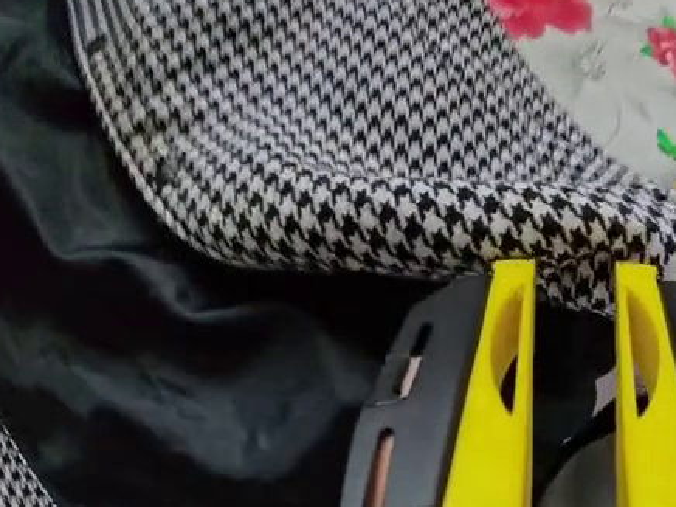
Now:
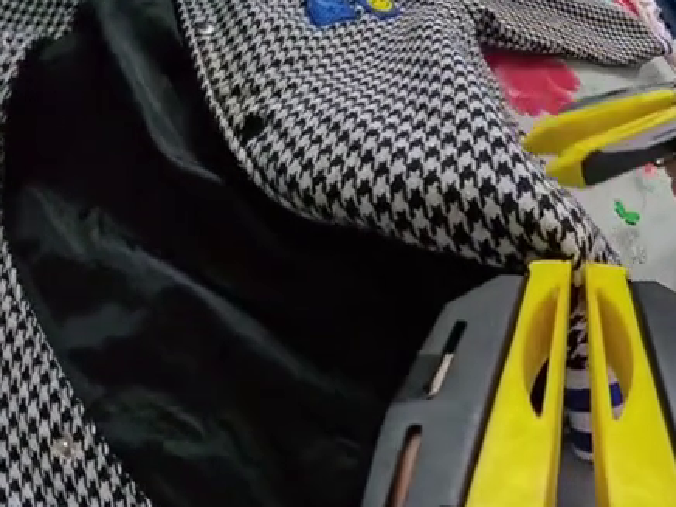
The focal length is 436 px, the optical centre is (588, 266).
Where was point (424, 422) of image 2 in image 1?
on the gripper
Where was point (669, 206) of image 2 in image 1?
out of view
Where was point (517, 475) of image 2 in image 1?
moved
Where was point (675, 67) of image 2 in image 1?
out of view
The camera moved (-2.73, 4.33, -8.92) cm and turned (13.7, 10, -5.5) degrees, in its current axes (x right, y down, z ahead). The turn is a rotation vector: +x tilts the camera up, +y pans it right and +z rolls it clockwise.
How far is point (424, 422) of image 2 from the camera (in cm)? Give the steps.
Match in image 1: it moves with the camera, so can't triangulate
Estimated depth ~ 7.4 cm
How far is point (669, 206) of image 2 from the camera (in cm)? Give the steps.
Match in image 1: out of view, so can't triangulate
Estimated depth ~ 52.2 cm
